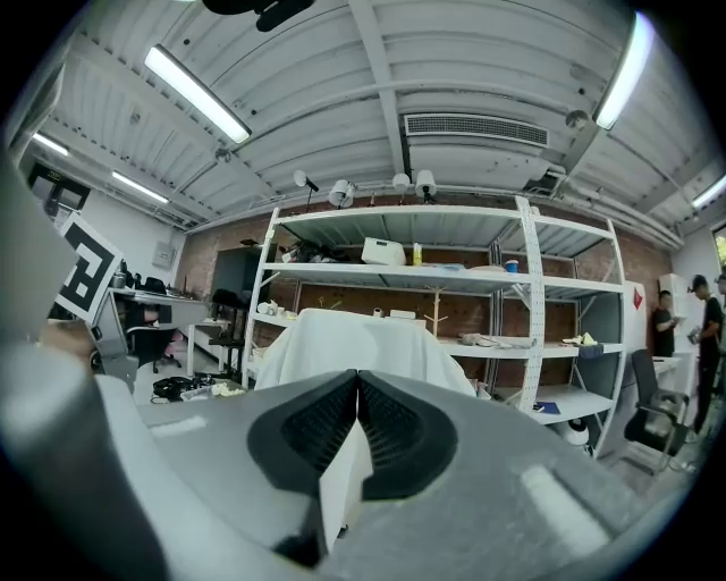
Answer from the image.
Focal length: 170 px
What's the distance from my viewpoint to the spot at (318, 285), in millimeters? 1838 mm from the camera.
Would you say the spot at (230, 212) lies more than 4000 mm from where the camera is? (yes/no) No.
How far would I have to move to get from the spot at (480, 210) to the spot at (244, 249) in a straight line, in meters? Around 2.21 m.
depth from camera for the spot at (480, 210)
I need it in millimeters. 878 mm.
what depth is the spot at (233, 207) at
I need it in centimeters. About 276 cm from the camera.
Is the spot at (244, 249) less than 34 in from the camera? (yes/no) No.
